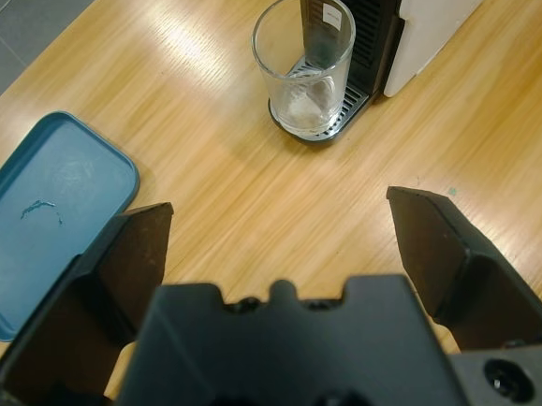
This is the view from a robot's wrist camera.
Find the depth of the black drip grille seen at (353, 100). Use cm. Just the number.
27.4

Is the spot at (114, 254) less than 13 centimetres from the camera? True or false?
true

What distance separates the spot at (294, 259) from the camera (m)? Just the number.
0.267

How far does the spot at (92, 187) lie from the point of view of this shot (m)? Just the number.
0.326

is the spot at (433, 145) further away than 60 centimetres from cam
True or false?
false

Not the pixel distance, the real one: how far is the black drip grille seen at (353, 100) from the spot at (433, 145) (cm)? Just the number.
9.1

